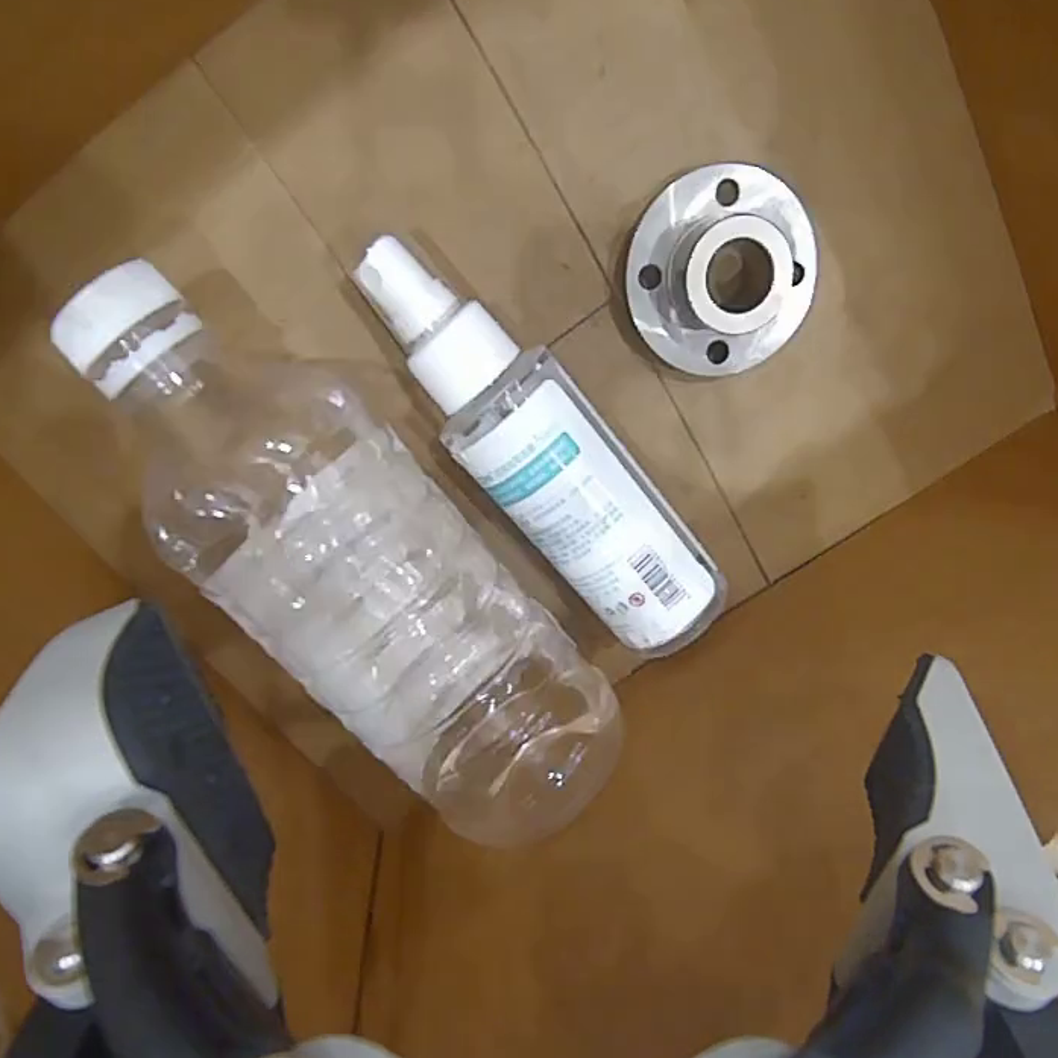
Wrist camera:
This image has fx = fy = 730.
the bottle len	19.3 centimetres.
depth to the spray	20.1 centimetres.
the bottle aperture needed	6.7 centimetres.
